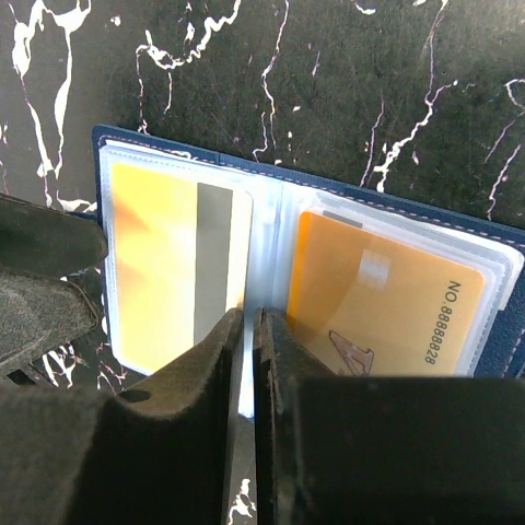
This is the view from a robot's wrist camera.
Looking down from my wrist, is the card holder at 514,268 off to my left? No
